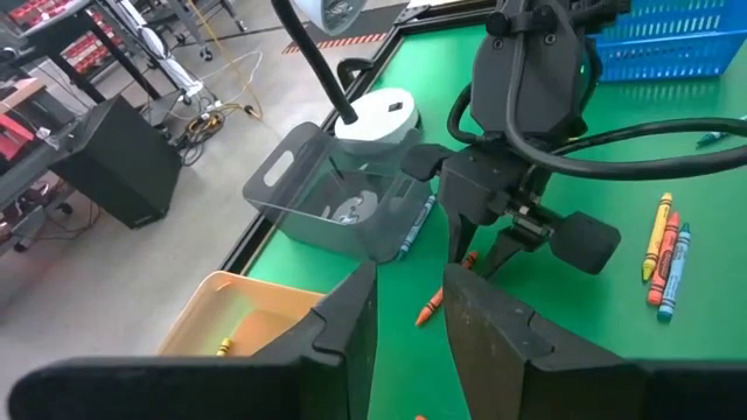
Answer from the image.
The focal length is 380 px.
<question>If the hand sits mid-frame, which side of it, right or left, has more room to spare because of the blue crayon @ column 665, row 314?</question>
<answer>Left</answer>
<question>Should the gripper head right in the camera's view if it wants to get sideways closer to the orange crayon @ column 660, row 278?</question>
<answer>Yes</answer>
